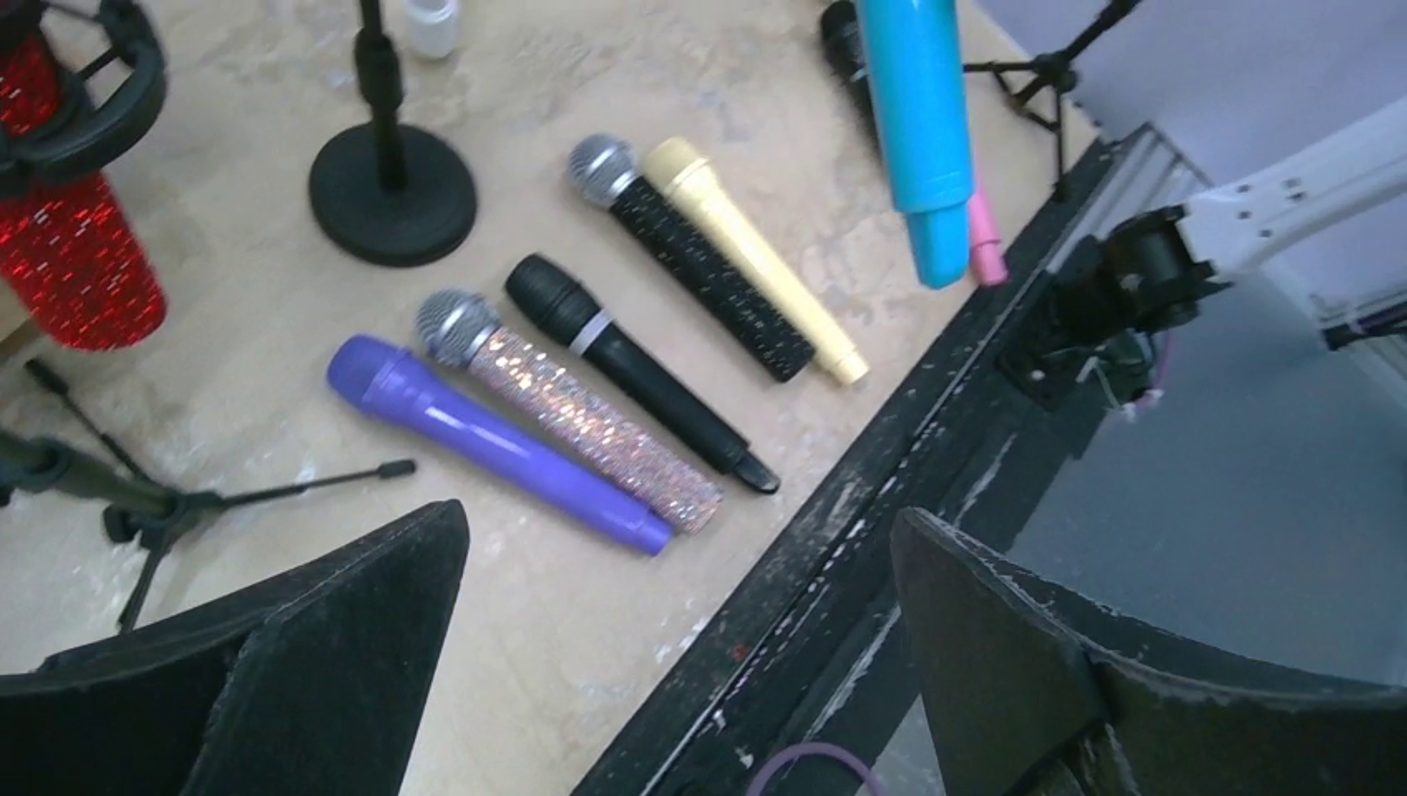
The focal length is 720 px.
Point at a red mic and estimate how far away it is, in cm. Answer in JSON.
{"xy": [80, 277], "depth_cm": 23.6}
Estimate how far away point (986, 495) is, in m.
0.58
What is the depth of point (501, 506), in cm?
46.6
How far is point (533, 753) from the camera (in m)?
0.43
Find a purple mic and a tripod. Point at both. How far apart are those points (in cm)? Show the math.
Purple mic: at (389, 385), depth ≈ 42.4 cm
Tripod: at (1052, 73), depth ≈ 68.6 cm
Gap across the image ≈ 60.5 cm
Depth gap = 68.6 - 42.4 = 26.2 cm
Straight-line distance = sqrt(gap across the image^2 + depth gap^2) = sqrt(60.5^2 + 26.2^2) = 65.9 cm
